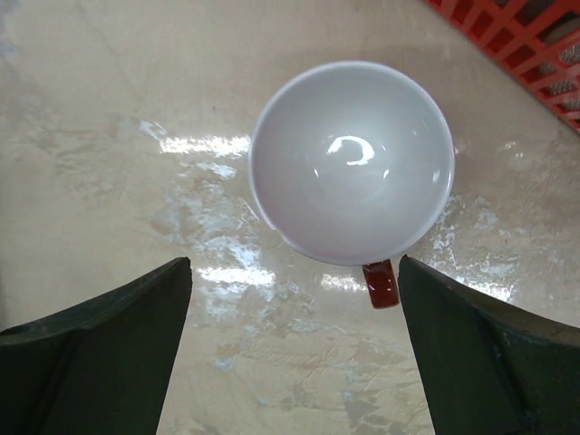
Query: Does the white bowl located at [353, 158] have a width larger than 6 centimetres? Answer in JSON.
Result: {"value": true}
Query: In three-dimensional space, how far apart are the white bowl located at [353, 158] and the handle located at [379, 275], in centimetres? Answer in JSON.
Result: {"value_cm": 10.2}
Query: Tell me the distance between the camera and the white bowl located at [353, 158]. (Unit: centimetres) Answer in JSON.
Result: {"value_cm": 27.0}
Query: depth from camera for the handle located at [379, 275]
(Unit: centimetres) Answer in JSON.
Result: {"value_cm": 20.7}
